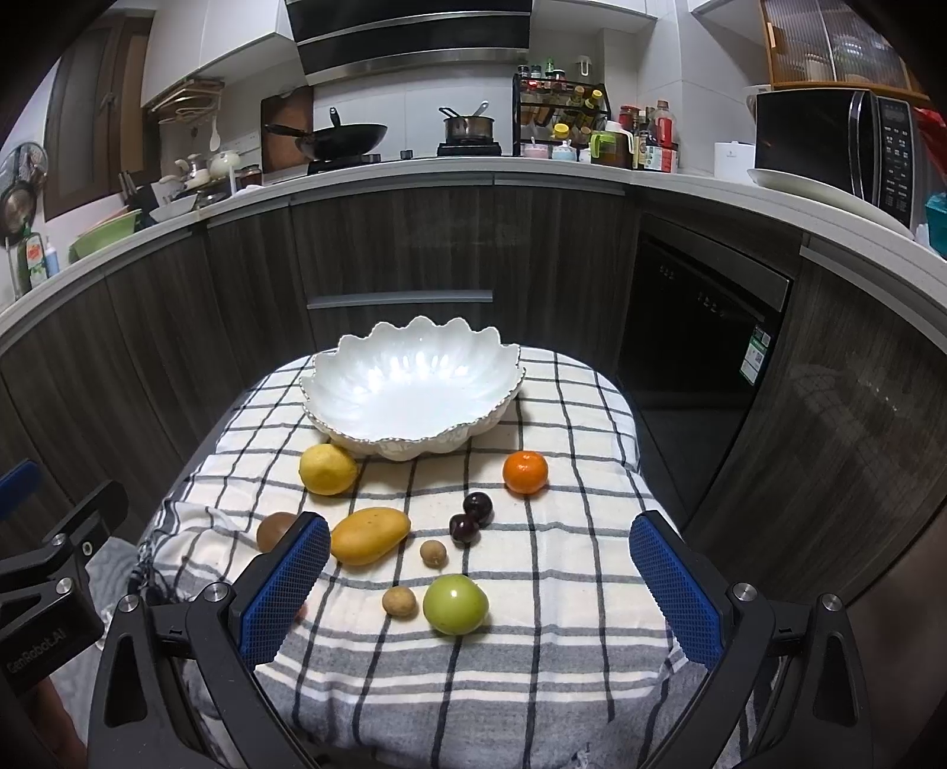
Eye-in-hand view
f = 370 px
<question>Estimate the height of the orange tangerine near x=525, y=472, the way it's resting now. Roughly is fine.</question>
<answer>3 centimeters.</answer>
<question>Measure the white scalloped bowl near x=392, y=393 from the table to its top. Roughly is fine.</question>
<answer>6 centimeters.</answer>
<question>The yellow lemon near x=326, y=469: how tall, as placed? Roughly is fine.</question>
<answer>5 centimeters.</answer>
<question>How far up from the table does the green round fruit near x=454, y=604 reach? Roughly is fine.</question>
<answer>5 centimeters.</answer>
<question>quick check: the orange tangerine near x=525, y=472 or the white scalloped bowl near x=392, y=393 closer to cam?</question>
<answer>The orange tangerine.</answer>
